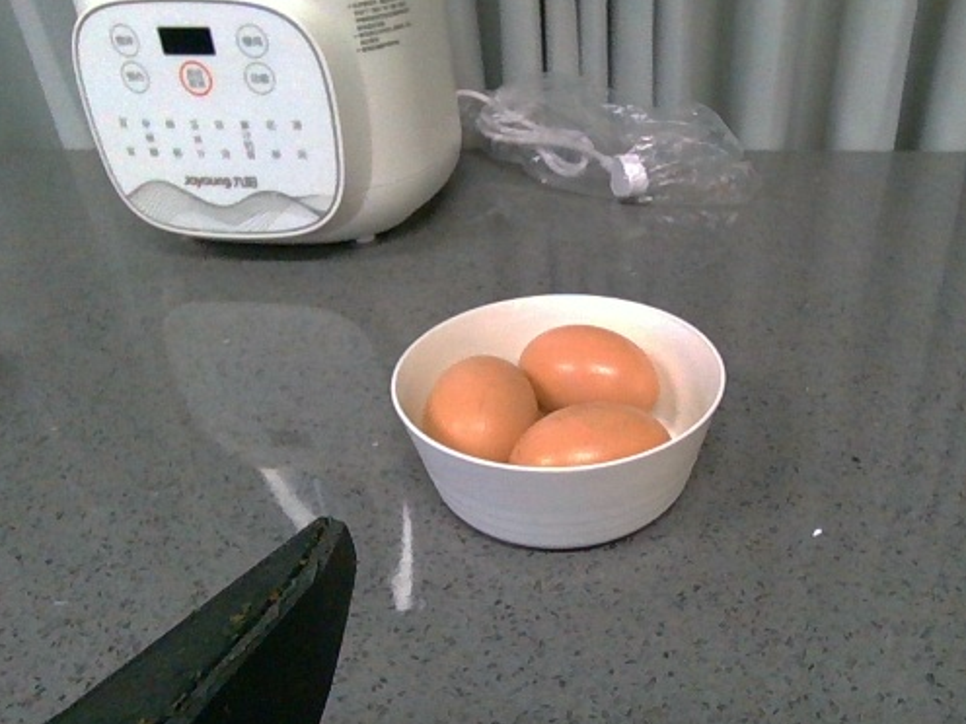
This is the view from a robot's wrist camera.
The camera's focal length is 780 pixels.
Only counting the approach direction, the white bowl at pixel x=536, y=506 is forward of the fingertip plane by 4.4 in.
In the gripper's forward direction, the gap from the tips to the smooth orange-brown egg at pixel x=575, y=364 measures 7.2 in.
The lateral offset of the smooth orange-brown egg at pixel x=575, y=364 from the gripper fingertips is 0.6 in to the left.
Relative to the jaws, the side-to-side position of the white bowl at pixel x=536, y=506 is 1.0 in to the left.
